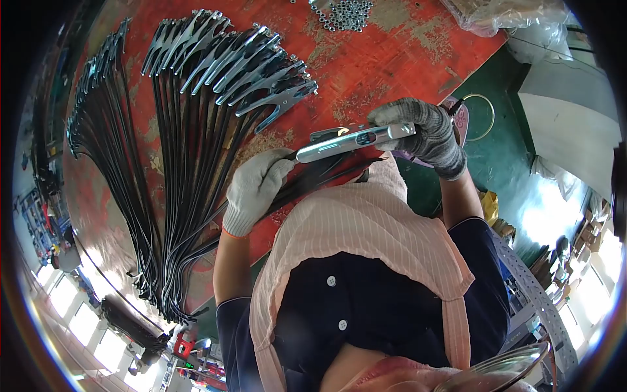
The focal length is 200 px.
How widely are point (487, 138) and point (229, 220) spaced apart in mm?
1602

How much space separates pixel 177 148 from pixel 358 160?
38.0 centimetres

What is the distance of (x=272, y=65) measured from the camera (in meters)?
0.266

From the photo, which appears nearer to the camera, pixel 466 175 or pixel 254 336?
pixel 254 336

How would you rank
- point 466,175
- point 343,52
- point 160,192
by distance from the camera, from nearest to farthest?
point 466,175 → point 343,52 → point 160,192

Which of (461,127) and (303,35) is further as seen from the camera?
(461,127)

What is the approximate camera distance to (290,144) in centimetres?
34.9

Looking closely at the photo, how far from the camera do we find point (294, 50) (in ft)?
0.908

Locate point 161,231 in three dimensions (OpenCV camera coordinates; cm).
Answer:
(-48.4, 11.5, 45.1)

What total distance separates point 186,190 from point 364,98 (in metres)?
0.423

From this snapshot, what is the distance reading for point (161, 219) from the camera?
0.432 metres

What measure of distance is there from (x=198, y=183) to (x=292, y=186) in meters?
0.213

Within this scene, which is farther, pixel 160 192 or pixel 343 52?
pixel 160 192

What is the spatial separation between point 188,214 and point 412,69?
1.899ft

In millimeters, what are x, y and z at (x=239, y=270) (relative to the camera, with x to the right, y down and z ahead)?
(-137, 127, 294)

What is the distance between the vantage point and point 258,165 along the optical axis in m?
0.252

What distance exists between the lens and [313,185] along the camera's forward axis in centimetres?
38.7

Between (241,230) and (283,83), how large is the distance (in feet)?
0.774

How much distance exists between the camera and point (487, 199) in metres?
1.026

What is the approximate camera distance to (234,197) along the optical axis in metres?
0.259

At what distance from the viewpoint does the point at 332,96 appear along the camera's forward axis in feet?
1.031

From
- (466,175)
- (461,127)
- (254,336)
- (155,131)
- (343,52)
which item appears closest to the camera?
(254,336)

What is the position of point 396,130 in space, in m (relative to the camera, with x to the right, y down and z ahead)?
(0.080, -0.068, 0.200)
